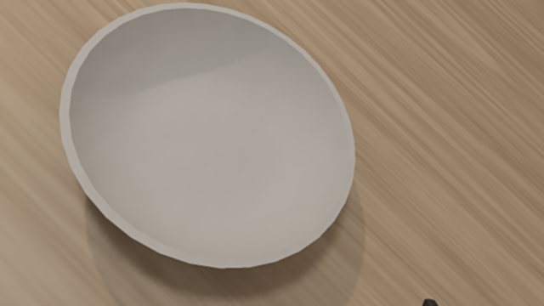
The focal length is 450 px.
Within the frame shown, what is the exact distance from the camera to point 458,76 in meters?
0.28

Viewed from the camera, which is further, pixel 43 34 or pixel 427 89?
pixel 427 89

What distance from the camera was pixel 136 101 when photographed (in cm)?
18.3

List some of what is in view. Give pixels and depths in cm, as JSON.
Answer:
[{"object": "bowl", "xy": [206, 135], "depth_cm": 19.0}]

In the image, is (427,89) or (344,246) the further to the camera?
(427,89)

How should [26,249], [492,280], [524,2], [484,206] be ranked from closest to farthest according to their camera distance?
[26,249]
[492,280]
[484,206]
[524,2]

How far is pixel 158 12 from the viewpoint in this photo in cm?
18.3

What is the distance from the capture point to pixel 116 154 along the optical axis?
16.8cm

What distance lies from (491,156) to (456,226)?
2.36 inches

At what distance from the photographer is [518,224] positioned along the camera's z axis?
0.24 m

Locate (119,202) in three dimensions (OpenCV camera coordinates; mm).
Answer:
(-52, 17, 151)

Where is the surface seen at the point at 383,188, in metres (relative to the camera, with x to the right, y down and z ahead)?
(0.055, 0.017, 0.219)

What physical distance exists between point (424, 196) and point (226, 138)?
0.11 meters

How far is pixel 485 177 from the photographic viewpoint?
0.25 metres

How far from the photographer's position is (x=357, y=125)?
0.23 meters

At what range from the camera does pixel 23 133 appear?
16.7 centimetres

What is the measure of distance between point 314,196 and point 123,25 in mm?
102

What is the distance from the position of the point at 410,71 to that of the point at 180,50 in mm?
142
